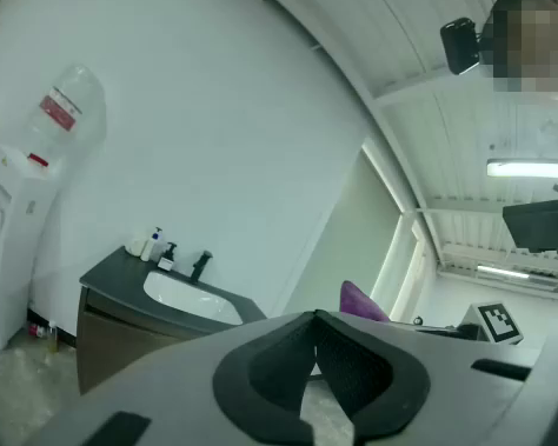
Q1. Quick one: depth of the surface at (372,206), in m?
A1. 2.22

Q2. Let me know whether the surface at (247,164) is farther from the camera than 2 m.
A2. No.

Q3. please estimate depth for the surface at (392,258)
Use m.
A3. 2.59

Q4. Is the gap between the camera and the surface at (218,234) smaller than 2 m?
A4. Yes.

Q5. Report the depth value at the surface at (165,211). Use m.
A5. 0.93

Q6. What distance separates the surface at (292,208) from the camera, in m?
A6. 1.34

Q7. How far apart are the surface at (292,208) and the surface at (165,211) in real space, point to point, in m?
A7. 0.84

